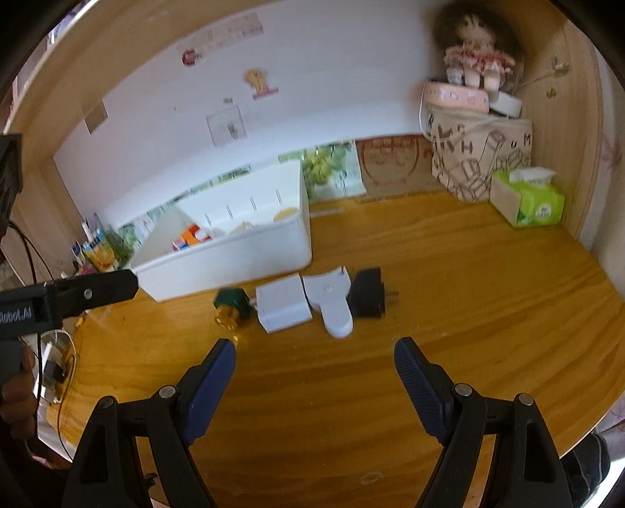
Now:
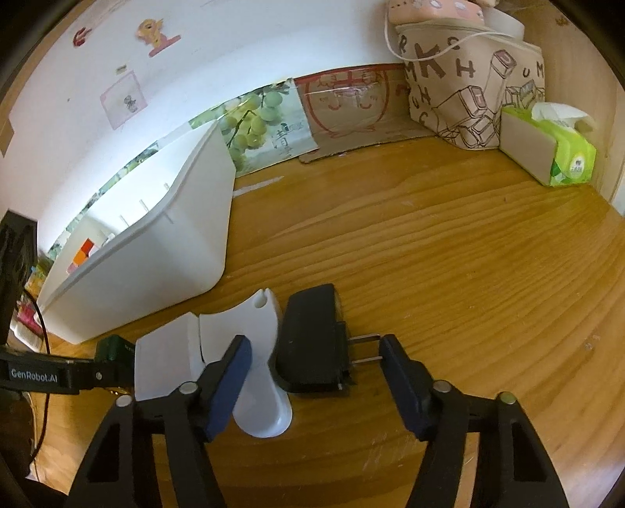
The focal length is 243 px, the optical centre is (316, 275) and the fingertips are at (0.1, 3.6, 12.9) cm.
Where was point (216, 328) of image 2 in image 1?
[314, 284]
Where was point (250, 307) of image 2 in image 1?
[335, 275]
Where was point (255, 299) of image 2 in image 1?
[337, 271]
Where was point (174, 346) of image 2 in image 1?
[290, 291]
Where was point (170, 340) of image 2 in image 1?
[287, 288]
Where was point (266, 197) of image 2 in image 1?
[331, 221]
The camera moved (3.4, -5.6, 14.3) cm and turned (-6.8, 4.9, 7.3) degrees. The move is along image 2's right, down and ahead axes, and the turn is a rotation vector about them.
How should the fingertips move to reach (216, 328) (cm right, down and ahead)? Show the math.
Match in image 1: (314, 284)
Lens distortion: too large to triangulate
Depth by eye ~ 13.7 cm
Right of the camera ~ -6.1 cm
Down from the camera ~ 3.2 cm
Offset = (right, down, depth) - fingertips = (-6.1, 3.2, 13.7) - (0.1, 3.6, 12.9) = (-6.2, -0.4, 0.8) cm
Between the fingers? no
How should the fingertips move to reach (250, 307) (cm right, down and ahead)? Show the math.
Match in image 1: (335, 275)
Lens distortion: small
With the camera's turn undone = (335, 275) rotated by (6.8, -4.9, -7.3) degrees = (312, 245)
Disparity in x = 312 - 250 = 62 px
Pixels from centre = 312 - 316 = -4 px
Depth = (focal length * move right - pixels from centre * move ahead) / disparity = (243 * 3.4 - (-4) * 14.3) / 62 = (826.2 - (-57.2)) / 62 = 883.4 / 62 = 14.2 cm
Right of the camera = (x - centre x) * depth / focal length = (250 - 316) * 14.2 / 243 = -3.9 cm
Down from the camera = (y - centre y) * depth / focal length = (307 - 275) * 14.2 / 243 = 1.9 cm
Offset = (right, down, depth) - fingertips = (-3.9, 1.9, 14.2) - (0.1, 3.6, 12.9) = (-4.0, -1.7, 1.3) cm
Between the fingers? no
